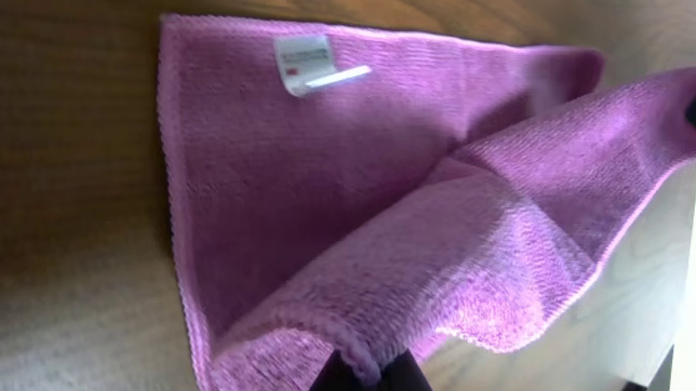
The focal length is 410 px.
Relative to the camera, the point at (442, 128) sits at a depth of 19.4cm.
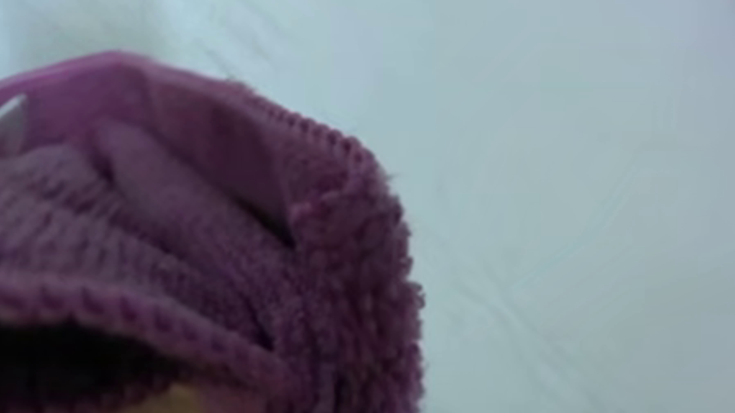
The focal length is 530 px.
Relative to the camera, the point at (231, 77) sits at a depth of 28.7cm.
